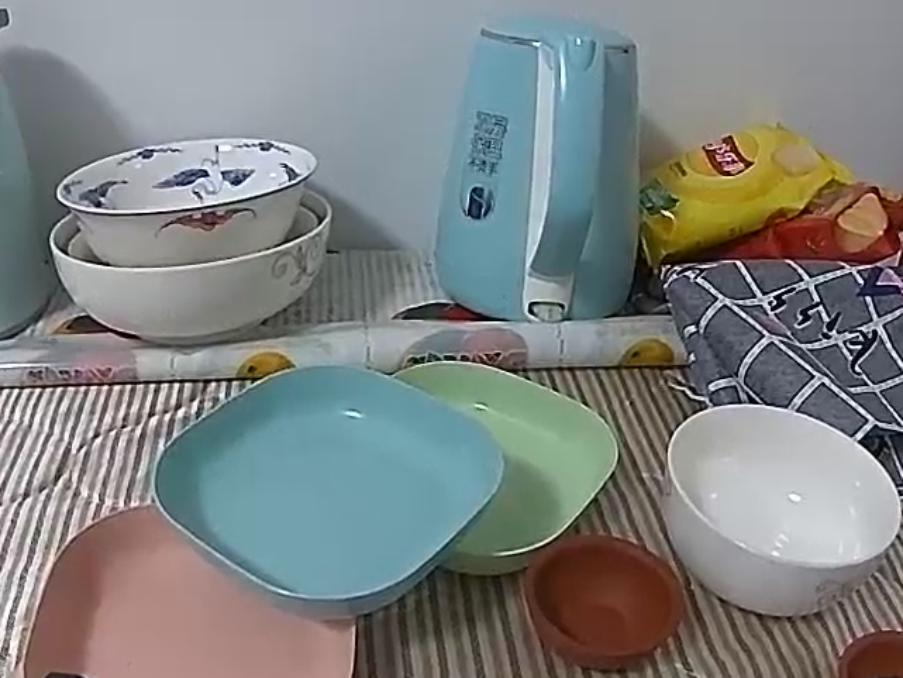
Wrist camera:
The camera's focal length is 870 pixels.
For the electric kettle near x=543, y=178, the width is 5.1 inches.
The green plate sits 19.1 inches from the camera.
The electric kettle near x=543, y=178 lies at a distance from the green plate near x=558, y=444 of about 6.8 inches.
